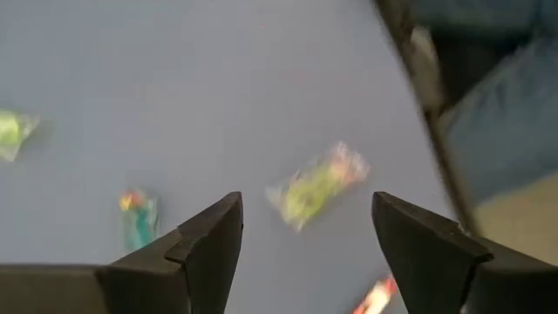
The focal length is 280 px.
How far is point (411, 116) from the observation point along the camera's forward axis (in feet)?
0.749

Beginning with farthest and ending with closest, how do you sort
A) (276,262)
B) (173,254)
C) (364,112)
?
(364,112), (276,262), (173,254)

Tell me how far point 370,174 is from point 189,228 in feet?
0.562

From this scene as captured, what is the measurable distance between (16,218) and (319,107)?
0.247 m

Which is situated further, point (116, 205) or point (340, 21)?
point (340, 21)

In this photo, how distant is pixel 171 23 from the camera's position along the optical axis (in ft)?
0.808

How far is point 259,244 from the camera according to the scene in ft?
0.677

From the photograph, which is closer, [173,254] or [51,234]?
[173,254]

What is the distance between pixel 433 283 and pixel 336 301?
0.479 feet

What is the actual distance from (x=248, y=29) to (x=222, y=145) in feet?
0.348

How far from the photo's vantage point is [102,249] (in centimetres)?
20.5

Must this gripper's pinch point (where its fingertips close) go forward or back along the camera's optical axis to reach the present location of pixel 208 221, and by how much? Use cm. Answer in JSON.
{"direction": "back", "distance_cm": 3.1}

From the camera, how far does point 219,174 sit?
21.7 centimetres

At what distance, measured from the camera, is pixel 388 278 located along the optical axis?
0.662 ft

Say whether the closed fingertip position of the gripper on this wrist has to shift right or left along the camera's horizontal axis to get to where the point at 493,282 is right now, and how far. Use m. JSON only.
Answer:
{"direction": "right", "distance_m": 0.029}

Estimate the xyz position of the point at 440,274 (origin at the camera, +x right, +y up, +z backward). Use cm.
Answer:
(3.8, -2.7, -6.7)

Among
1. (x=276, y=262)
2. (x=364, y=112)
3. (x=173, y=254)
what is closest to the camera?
(x=173, y=254)

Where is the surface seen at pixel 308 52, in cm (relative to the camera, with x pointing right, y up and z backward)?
(2.3, 9.1, -24.0)

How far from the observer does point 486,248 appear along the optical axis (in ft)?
0.206

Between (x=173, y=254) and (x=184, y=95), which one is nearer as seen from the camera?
(x=173, y=254)

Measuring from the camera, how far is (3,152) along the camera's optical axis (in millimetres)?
220

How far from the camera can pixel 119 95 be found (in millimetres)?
232

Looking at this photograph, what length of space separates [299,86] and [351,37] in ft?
0.215

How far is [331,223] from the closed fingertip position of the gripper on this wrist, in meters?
0.108

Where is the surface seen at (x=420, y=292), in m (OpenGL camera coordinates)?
(0.038, -0.036, -0.075)

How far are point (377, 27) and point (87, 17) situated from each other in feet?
0.839

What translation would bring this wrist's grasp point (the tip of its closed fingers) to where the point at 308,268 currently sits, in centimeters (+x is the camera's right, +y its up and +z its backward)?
(0.9, -5.9, -9.3)
